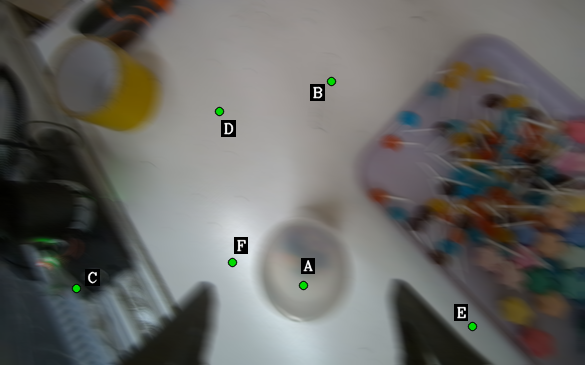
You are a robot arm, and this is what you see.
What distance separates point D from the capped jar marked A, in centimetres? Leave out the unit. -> 21.9
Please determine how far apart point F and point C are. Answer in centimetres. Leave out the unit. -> 18.7
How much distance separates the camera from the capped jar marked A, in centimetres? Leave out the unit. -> 11.8
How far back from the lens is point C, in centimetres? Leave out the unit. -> 24.0
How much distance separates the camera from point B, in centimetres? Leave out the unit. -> 24.8
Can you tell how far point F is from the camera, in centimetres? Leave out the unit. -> 24.0
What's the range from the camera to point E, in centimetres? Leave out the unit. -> 21.2
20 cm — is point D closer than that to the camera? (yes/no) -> no
